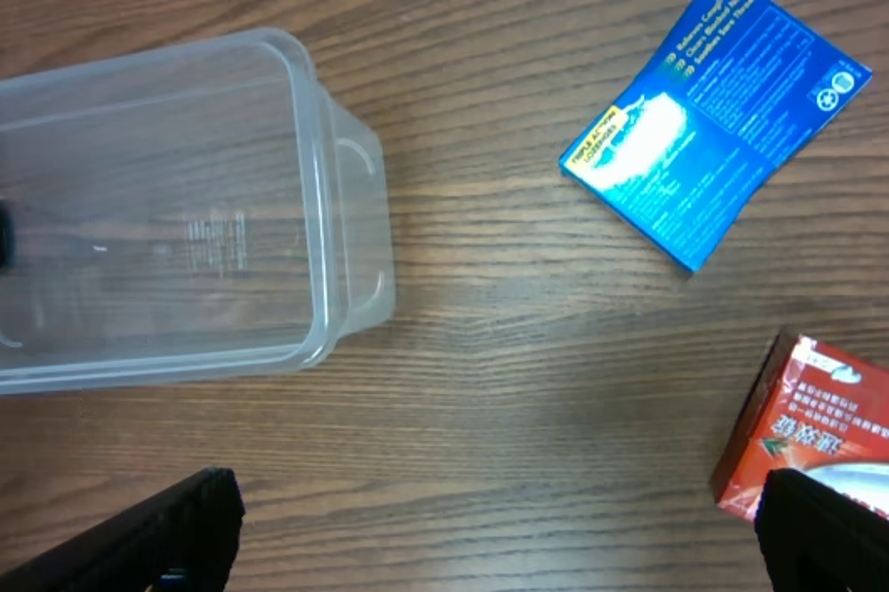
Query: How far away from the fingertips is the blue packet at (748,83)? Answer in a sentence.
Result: From the end effector fingertips to the blue packet at (748,83) it is 0.221 metres.
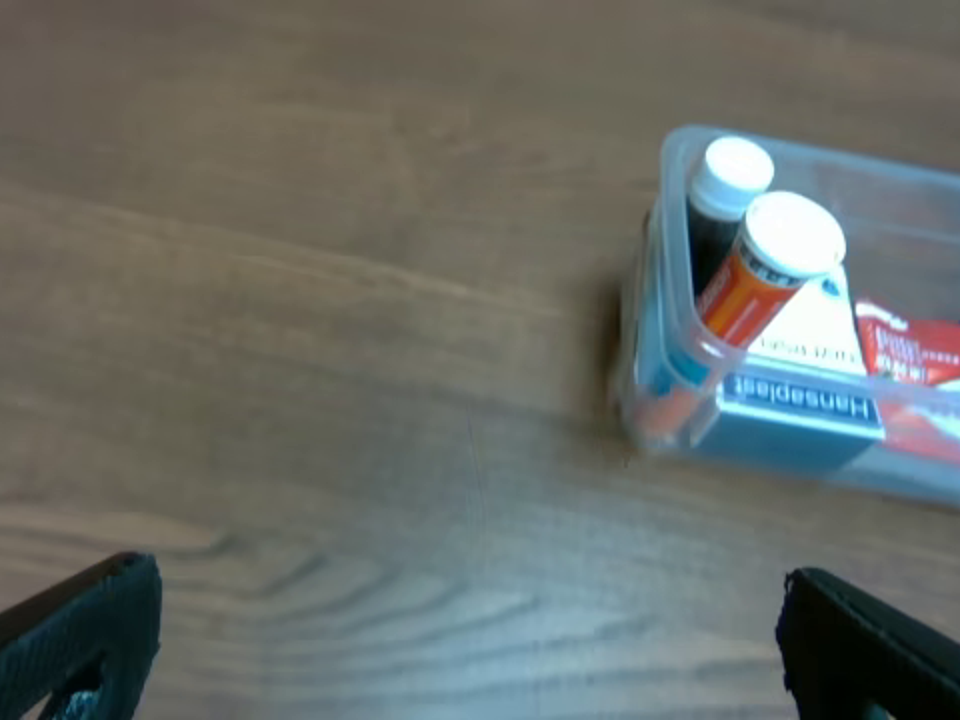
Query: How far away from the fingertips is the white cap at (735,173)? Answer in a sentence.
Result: From the end effector fingertips to the white cap at (735,173) it is 0.229 metres.
